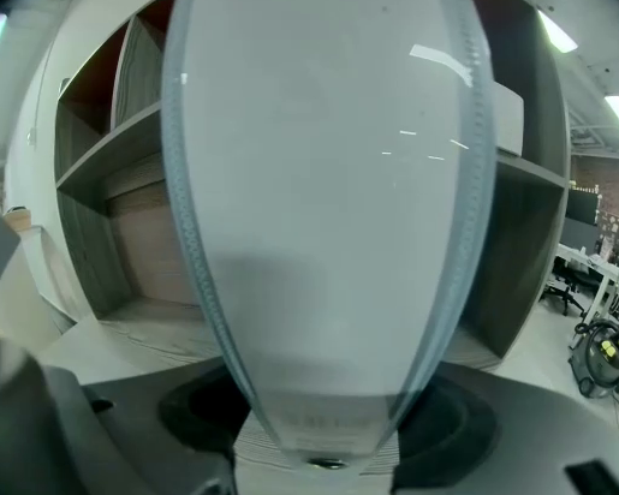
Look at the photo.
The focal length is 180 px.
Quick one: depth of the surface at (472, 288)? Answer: About 26.2 centimeters.
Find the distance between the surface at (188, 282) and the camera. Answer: About 35.5 centimeters.
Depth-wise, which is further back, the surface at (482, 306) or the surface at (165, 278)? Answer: The surface at (165, 278).
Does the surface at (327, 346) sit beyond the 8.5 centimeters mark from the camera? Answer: No.
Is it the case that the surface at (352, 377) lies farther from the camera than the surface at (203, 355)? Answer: No.
